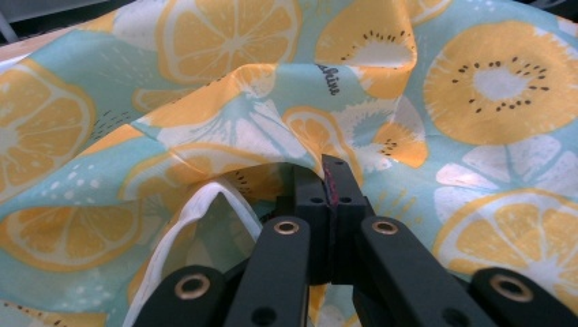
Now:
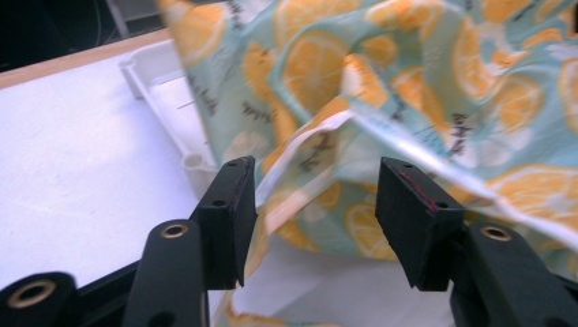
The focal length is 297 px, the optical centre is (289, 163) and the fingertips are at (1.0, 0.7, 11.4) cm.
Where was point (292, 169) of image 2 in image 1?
[114, 259]
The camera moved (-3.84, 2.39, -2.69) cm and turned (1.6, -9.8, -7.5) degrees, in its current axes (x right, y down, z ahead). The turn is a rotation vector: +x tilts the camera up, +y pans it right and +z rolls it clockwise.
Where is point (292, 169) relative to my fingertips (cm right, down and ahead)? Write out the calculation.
In image 1: (114, 259)
Lens distortion: small
Corrected for the turn = (114, 259) rotated by (-1.6, 9.8, 7.5) degrees = (165, 241)
Parallax in x = 165 − 292 = -127 px
Pixels from centre = 165 − 289 = -124 px
Depth = (focal length × move right − pixels from centre × move ahead) / parallax = (297 × (-3.84) − (-124) × (-2.69)) / (-127) = (-1140.48 − 333.56) / (-127) = -1474.04 / (-127) = 11.6 cm
Right of the camera = (x − centre x) × depth / focal length = (292 − 289) × 11.6 / 297 = 0.1 cm
Down from the camera = (y − centre y) × depth / focal length = (169 − 163) × 11.6 / 297 = 0.2 cm
From the fingertips = (right, down, depth) − fingertips = (0.1, 0.2, 11.6) − (1.0, 0.7, 11.4) = (-0.9, -0.5, 0.2) cm
Between the fingers? yes
